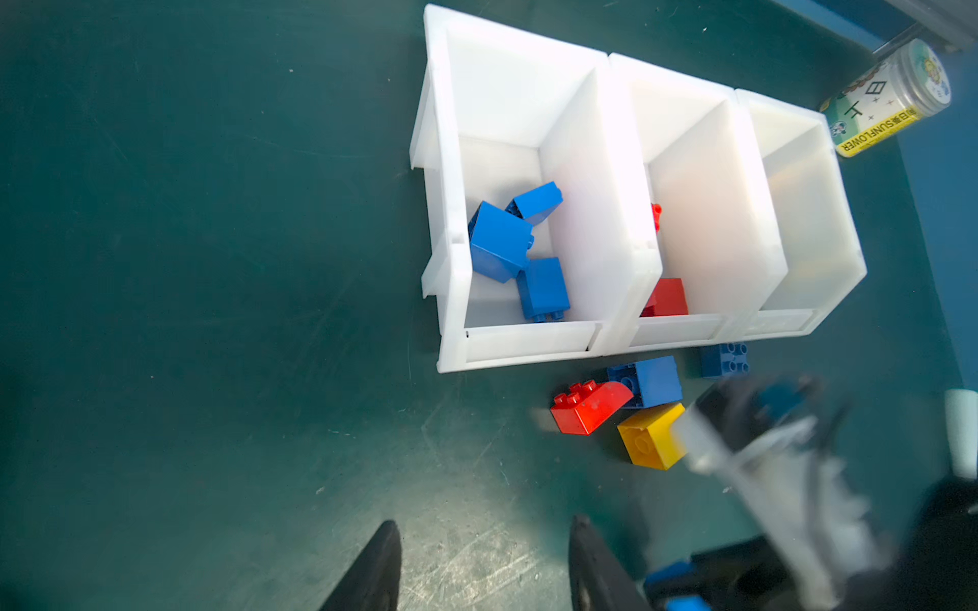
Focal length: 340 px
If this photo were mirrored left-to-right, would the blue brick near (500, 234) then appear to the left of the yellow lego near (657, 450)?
No.

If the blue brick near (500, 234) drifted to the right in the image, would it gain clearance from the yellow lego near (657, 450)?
No.

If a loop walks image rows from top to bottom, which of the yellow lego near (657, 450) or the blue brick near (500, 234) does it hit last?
The yellow lego.

